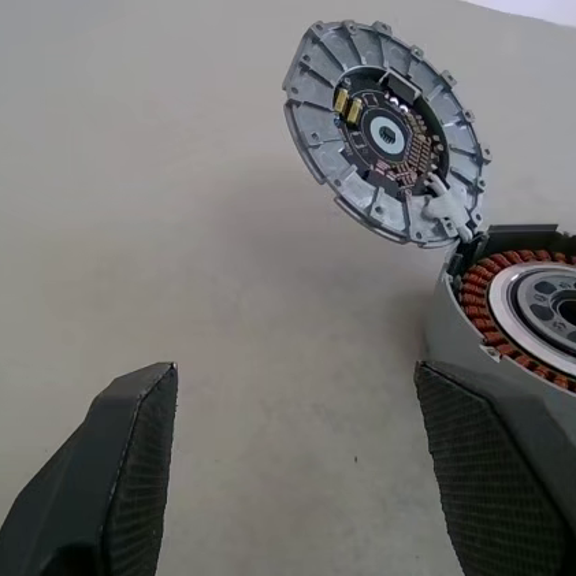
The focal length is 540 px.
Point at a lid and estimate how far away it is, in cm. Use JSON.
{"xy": [381, 126], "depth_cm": 19.6}
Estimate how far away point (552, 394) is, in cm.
14.4
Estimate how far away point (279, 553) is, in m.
0.137
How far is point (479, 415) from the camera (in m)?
0.077
